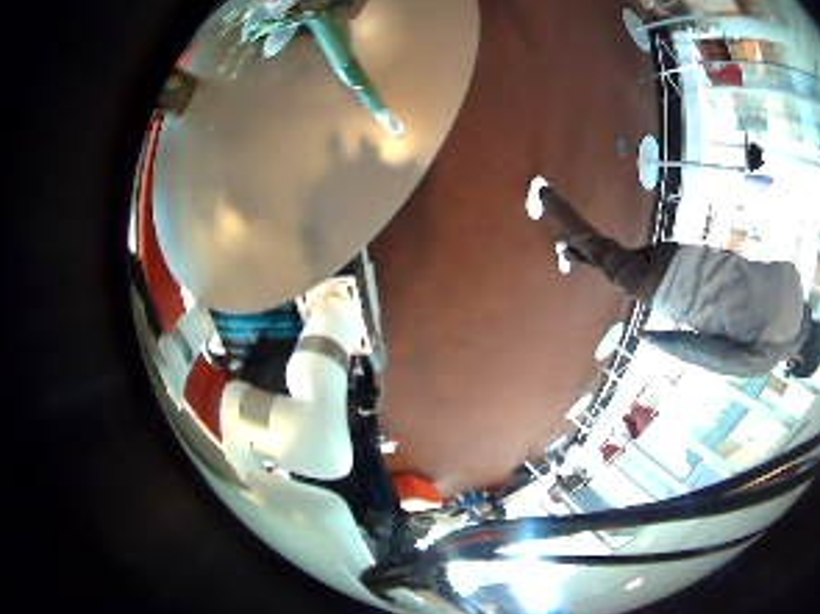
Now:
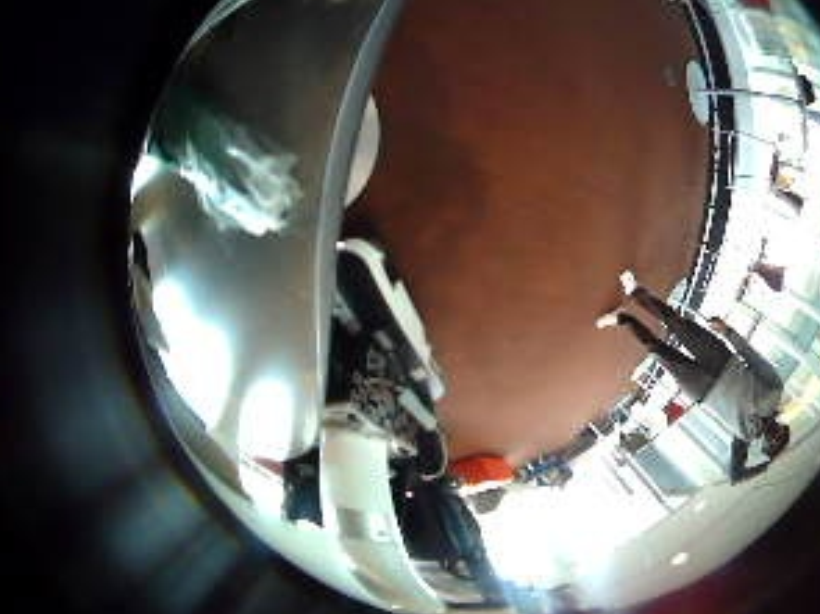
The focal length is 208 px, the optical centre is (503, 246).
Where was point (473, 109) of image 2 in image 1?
[461, 150]
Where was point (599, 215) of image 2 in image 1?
[542, 250]
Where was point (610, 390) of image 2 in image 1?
[546, 427]
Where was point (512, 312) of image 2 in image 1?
[458, 319]
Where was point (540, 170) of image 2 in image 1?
[500, 206]
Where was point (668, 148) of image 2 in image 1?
[613, 207]
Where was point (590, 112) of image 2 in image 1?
[548, 169]
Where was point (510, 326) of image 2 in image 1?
[454, 332]
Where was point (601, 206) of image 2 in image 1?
[545, 244]
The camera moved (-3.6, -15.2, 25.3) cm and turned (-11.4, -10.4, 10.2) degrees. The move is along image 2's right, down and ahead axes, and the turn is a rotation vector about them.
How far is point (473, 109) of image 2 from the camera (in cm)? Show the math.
Match in image 1: (461, 150)
Lens distortion: too large to triangulate
Depth by eye ≈ 75.5 cm
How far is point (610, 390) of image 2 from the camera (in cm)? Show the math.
Match in image 1: (546, 427)
Lens distortion: too large to triangulate
Depth by eye ≈ 244.8 cm
